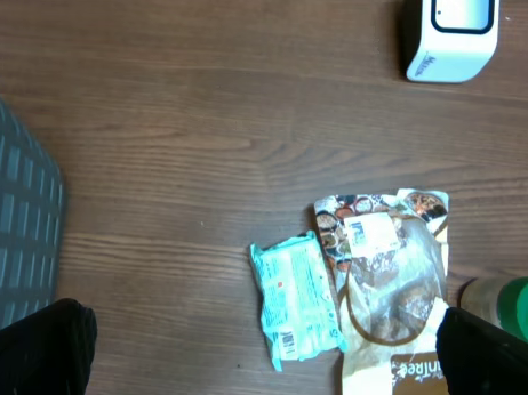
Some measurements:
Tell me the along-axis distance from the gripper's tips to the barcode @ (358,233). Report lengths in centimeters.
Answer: 24.6 cm along the approach axis.
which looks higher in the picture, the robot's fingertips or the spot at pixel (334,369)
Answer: In the picture, the robot's fingertips appear higher than the spot at pixel (334,369).
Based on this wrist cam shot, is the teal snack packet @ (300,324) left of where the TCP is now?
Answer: No
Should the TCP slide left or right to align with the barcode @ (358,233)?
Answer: That's right.
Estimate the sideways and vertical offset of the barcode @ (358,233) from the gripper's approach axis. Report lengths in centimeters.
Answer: It's 9.6 cm right and 13.0 cm down.
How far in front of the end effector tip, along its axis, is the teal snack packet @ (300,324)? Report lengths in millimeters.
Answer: Approx. 196 mm.
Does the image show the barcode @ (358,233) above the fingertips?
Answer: Yes.
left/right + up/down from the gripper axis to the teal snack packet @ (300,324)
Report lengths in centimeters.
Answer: Go 3.7 cm right and 20.3 cm down.
